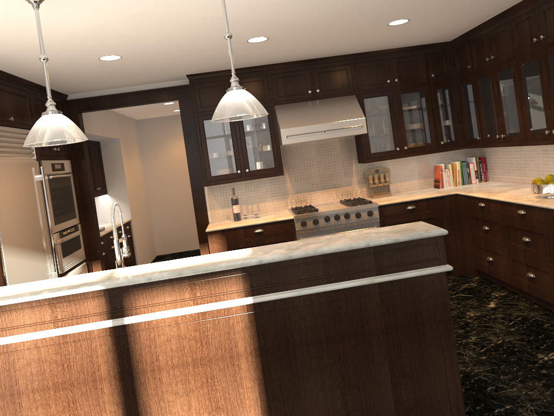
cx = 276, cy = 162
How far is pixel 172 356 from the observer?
2333 mm

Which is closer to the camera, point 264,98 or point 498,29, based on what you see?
point 498,29

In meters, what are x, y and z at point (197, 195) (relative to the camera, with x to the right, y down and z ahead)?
(-0.93, 0.39, 5.60)

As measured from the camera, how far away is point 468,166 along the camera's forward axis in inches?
224

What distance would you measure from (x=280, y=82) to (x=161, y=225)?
478 cm

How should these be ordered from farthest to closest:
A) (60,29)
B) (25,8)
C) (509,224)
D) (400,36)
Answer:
1. (400,36)
2. (509,224)
3. (60,29)
4. (25,8)

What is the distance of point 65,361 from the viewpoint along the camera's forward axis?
230 cm

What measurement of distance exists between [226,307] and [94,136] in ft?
15.8

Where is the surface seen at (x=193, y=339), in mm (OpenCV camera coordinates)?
(-407, 864, 2340)

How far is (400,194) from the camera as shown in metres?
5.62

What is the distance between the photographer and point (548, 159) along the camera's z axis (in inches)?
179

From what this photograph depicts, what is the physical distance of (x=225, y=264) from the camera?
2.33 meters

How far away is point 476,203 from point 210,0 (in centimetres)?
337

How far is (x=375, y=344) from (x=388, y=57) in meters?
3.80

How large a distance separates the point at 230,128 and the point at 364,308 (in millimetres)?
3283

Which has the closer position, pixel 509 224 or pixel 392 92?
pixel 509 224

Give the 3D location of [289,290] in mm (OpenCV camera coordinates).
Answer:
(63, 630, 2366)

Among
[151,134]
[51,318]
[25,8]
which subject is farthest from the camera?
[151,134]

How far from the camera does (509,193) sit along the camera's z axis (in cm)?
450

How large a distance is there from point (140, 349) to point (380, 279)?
1.22 meters

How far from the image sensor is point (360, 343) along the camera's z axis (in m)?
2.40

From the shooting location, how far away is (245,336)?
236 cm

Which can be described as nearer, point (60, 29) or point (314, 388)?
point (314, 388)
